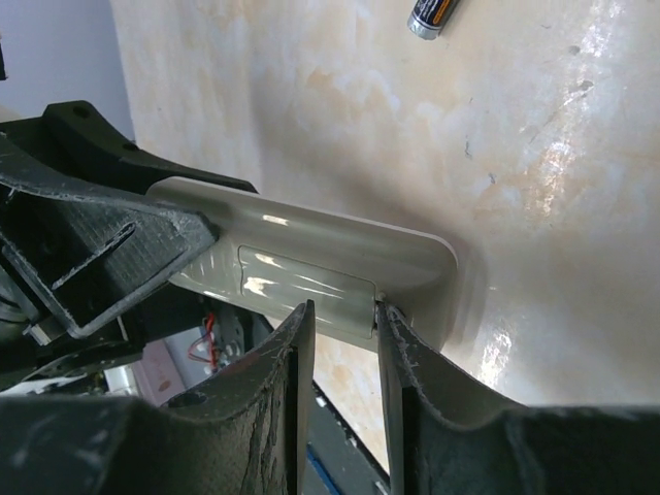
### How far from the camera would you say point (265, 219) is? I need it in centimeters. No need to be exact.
16 centimeters

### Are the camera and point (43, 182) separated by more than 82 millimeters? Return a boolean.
true

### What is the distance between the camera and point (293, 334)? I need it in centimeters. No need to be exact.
11 centimeters

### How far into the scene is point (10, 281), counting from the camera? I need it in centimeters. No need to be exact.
20 centimeters

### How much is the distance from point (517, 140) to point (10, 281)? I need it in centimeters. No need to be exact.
21 centimeters

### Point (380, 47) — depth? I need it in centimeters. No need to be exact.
16 centimeters

